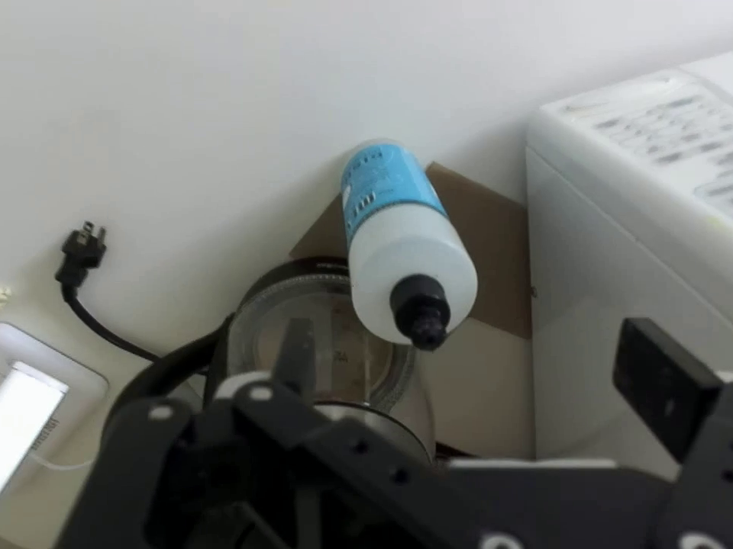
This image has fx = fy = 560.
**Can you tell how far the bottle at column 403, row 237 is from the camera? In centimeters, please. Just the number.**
25.6

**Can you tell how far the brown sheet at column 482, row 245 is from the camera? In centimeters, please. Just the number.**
45.7

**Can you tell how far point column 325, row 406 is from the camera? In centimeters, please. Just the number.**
30.7

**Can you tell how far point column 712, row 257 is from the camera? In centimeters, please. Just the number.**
21.3

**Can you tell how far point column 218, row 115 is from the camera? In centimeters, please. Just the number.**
39.2

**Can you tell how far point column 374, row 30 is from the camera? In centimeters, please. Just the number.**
37.4

